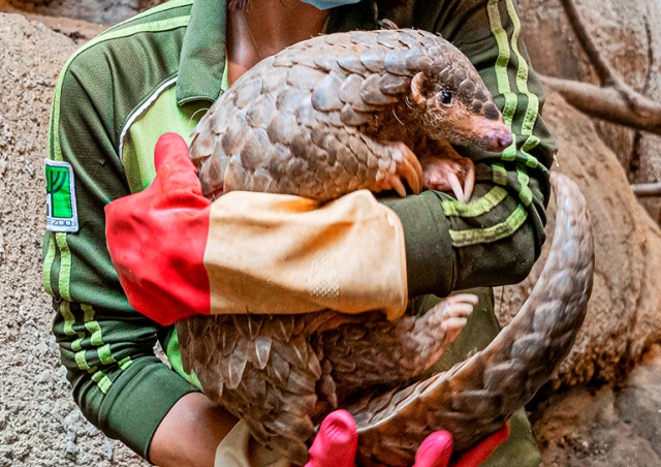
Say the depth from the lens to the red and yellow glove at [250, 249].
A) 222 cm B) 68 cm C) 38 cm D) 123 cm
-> D
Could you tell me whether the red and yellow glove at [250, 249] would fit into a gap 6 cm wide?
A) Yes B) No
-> B
